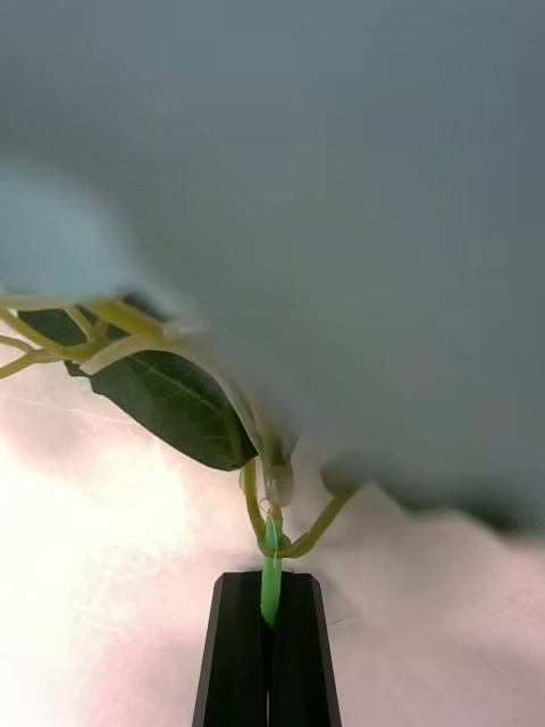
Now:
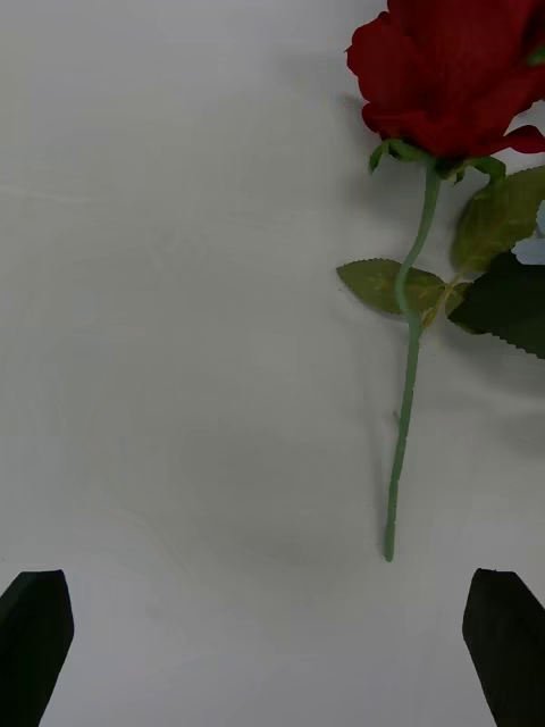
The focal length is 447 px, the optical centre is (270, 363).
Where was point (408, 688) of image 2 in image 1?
out of view
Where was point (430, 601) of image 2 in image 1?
out of view
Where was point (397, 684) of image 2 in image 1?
out of view
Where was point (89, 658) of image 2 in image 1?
out of view
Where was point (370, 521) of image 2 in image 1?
out of view
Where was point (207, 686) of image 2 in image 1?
out of view
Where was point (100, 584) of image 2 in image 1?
out of view
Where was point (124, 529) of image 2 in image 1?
out of view
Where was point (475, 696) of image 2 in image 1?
out of view
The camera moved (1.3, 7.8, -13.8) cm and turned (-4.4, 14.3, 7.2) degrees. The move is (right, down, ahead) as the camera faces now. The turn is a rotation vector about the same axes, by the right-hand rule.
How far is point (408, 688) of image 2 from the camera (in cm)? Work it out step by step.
Same point in image 1: out of view, so can't triangulate
Depth ~ 33.7 cm
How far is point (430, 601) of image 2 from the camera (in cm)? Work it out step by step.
Same point in image 1: out of view, so can't triangulate
Depth ~ 31.9 cm
